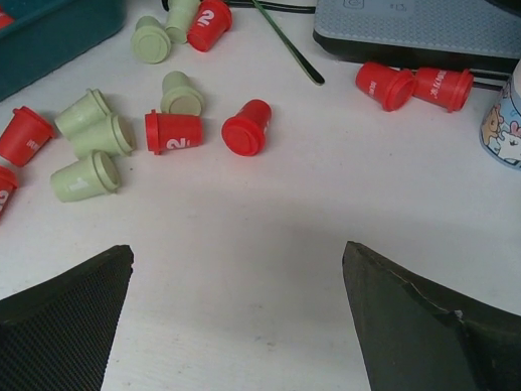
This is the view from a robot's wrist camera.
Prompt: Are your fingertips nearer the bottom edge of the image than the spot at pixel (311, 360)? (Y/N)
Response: N.

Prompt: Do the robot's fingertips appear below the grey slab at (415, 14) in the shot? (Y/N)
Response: Y.

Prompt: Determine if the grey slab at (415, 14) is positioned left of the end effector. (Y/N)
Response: N.

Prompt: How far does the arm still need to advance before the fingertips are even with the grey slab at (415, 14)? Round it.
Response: Approximately 0.26 m.

